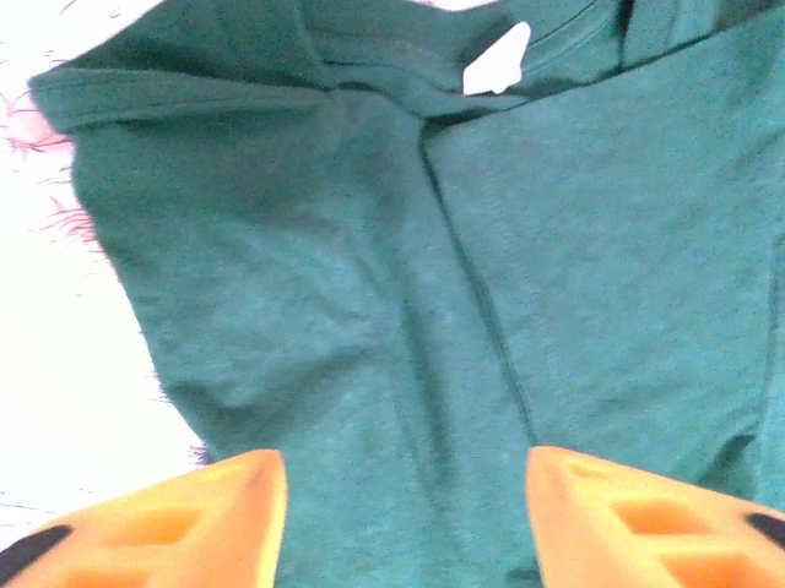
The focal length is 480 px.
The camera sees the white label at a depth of 18 centimeters.
